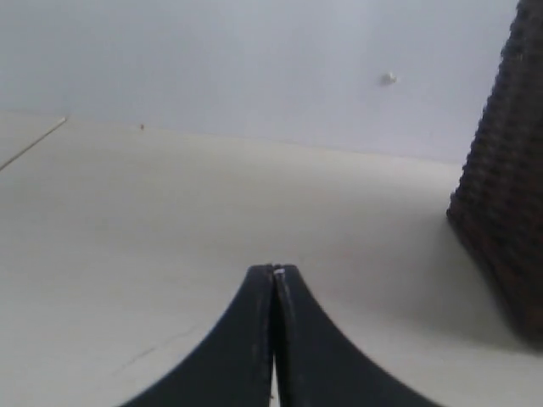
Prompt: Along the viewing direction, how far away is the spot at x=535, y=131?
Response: 0.382 metres

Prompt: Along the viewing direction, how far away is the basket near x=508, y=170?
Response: 0.420 metres

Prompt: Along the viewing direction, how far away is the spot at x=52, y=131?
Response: 0.639 metres

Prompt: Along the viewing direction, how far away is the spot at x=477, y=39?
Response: 0.593 metres

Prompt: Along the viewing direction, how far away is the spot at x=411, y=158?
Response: 0.692 metres

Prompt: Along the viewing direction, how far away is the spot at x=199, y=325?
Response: 0.351 metres

